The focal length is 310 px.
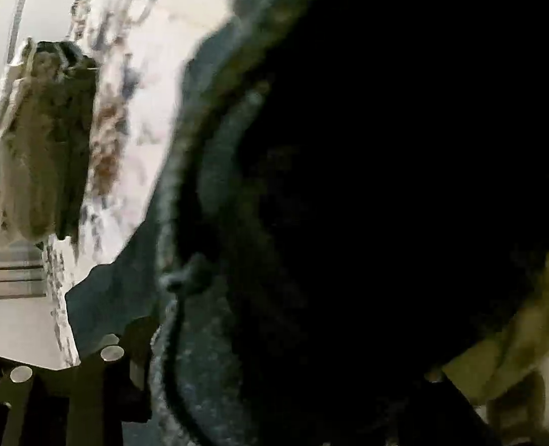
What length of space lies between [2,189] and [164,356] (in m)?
0.447

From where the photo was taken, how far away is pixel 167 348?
2.78 inches

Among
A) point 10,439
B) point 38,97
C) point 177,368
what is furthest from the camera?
point 38,97

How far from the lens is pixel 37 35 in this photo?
1091 millimetres

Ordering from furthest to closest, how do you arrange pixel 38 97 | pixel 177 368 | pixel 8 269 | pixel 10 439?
pixel 8 269
pixel 38 97
pixel 177 368
pixel 10 439

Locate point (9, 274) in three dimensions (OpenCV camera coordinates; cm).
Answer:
(-153.2, 32.4, 132.9)

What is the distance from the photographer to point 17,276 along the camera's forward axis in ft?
4.467

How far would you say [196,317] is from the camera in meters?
0.072

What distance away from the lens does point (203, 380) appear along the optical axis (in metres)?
0.065

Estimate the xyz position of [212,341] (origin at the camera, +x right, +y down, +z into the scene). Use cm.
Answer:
(-1.4, 2.7, 6.8)

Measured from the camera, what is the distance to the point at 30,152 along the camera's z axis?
323mm

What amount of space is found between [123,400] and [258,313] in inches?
1.75

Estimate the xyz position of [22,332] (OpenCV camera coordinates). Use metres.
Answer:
(-1.387, 0.648, 1.259)

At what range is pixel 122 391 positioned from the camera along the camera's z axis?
70 millimetres

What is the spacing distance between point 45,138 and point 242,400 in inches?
16.88

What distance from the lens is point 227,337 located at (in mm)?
68

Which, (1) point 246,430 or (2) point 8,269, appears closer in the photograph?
(1) point 246,430

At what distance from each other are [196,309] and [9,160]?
42.6 cm

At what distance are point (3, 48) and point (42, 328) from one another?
5.395 feet

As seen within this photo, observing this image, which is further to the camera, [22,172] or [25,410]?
[22,172]

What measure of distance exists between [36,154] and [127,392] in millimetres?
410

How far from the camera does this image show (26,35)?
1.049 metres
